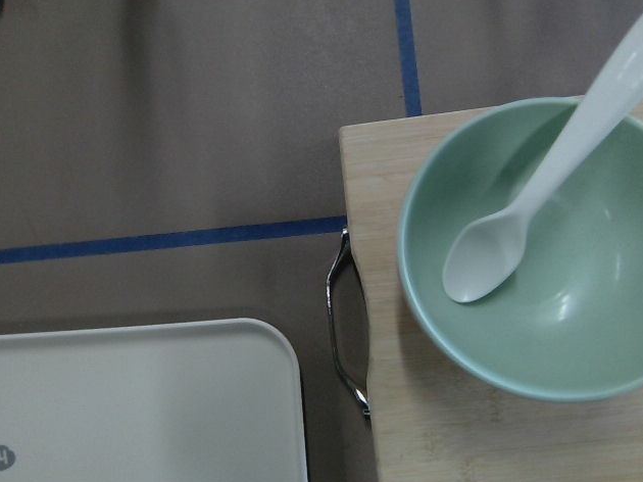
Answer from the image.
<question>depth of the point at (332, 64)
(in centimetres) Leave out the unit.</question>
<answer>31.3</answer>
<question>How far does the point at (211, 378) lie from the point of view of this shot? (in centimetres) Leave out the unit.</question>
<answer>30.1</answer>
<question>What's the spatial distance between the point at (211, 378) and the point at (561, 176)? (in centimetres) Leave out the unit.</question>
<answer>23.1</answer>
